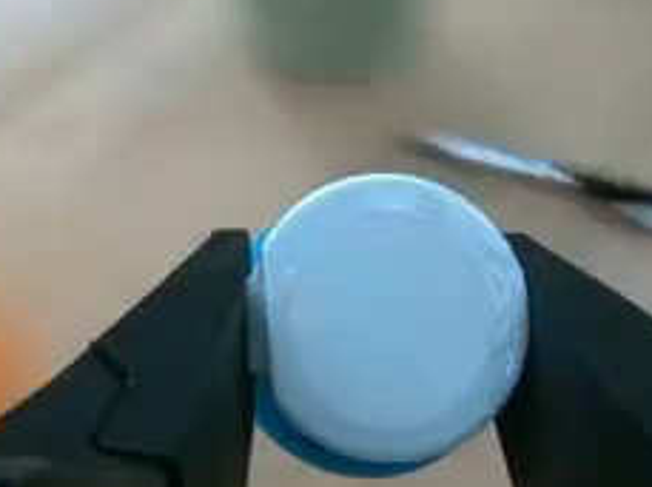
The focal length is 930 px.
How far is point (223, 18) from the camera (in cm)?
30.8
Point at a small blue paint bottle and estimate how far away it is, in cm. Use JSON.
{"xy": [391, 320], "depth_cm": 8.7}
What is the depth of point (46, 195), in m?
0.28
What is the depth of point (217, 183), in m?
0.28
